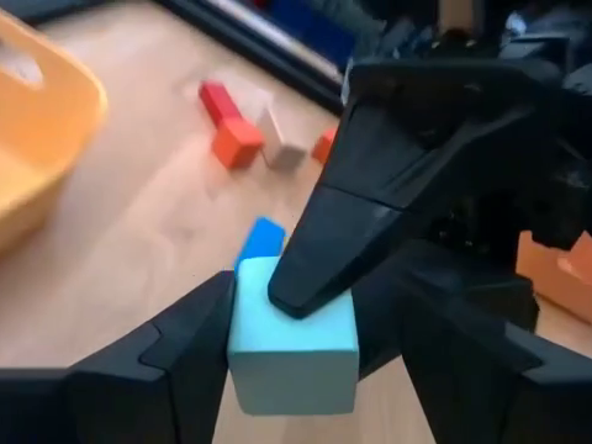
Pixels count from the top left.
To touch the light blue cube @ (291, 355), the robot must shift its gripper 0.7cm left, 0.3cm down and 2.2cm back.
Measured in the wrist cam image, the orange tray @ (0, 130)'s vertical distance from the end effector's aim line is 3.0cm up.
For the fingers to line up with the orange tray @ (0, 130), the hand should shift 17.0cm left.
